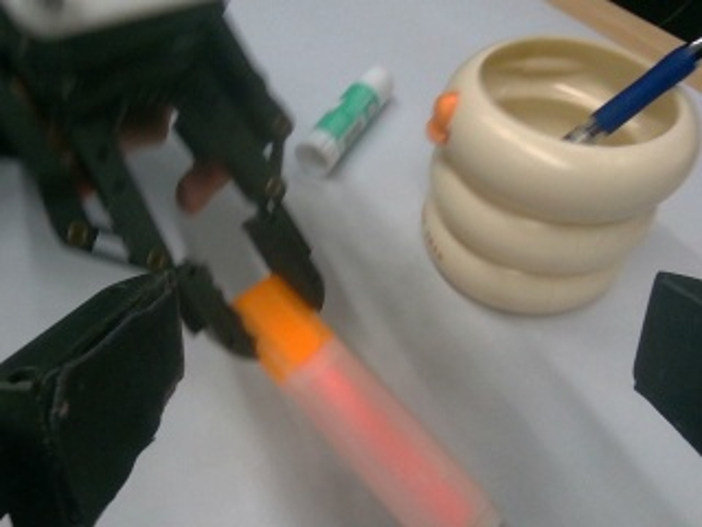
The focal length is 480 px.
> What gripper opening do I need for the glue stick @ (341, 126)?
2.2 cm
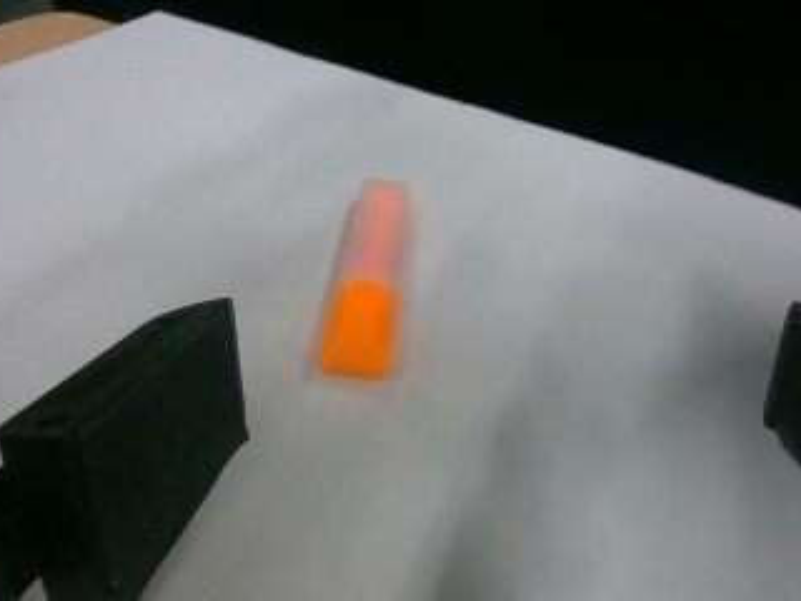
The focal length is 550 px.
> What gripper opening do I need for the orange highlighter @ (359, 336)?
2.6 cm
